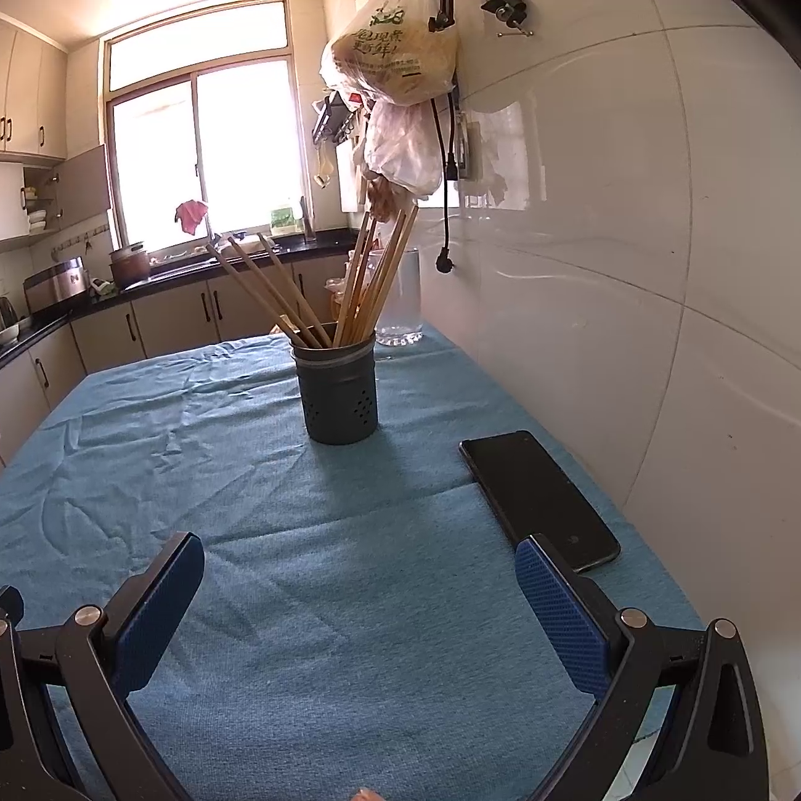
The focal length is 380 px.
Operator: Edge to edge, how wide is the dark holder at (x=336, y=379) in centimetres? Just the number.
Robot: 7.1
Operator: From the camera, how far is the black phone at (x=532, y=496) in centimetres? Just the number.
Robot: 26.9
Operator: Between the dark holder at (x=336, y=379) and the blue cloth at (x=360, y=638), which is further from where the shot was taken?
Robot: dark holder
